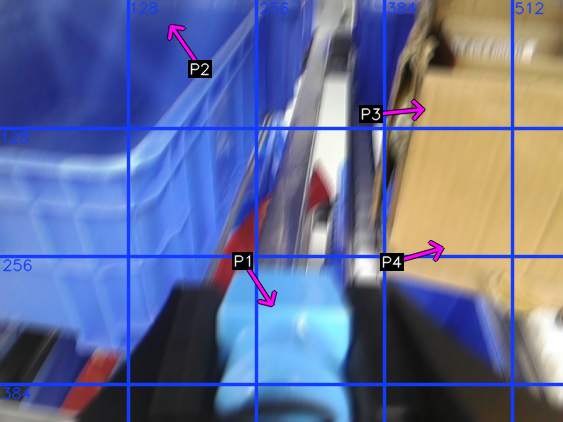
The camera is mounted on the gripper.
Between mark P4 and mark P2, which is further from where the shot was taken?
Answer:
Mark P2, I'd say.
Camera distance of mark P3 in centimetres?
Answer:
About 28.4 cm.
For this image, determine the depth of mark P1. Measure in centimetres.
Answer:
Close to 9.6 cm.
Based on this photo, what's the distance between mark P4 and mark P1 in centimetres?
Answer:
Looks like 27.2 cm.
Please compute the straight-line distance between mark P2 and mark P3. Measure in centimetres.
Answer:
Close to 42.3 cm.
